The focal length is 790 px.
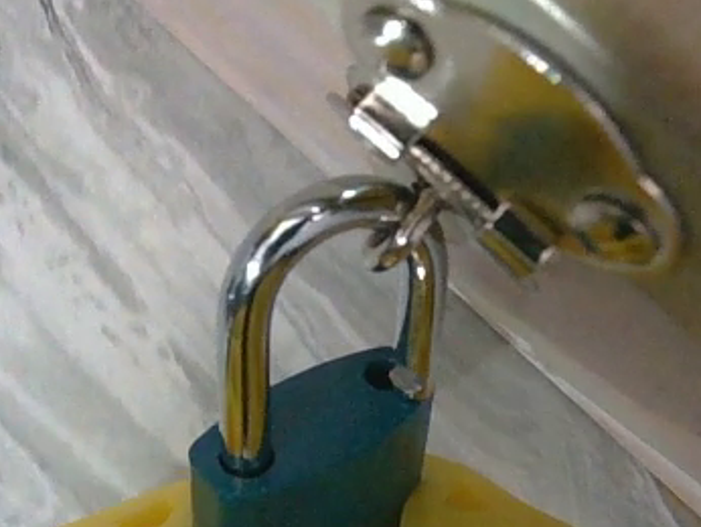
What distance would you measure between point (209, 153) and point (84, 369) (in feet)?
0.122

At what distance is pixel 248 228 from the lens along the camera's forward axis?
11.8cm

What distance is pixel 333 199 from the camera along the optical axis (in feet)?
0.219

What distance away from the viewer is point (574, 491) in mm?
120

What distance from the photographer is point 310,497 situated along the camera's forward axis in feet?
0.234

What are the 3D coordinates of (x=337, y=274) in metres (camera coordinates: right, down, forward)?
(-0.002, 0.002, 0.119)

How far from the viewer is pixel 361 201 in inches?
2.65

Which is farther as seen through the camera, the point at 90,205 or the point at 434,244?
the point at 90,205

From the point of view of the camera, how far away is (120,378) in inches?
4.52

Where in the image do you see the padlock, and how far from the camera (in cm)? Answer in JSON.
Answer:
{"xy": [304, 481], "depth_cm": 7.0}

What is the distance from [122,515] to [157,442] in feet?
0.117

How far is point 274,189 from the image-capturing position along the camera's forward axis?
119 mm

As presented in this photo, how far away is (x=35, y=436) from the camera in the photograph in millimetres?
113

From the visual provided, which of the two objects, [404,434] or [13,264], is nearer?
[404,434]

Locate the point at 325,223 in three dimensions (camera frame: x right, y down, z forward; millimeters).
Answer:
(-2, -3, 66)

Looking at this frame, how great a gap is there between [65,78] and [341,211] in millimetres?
70
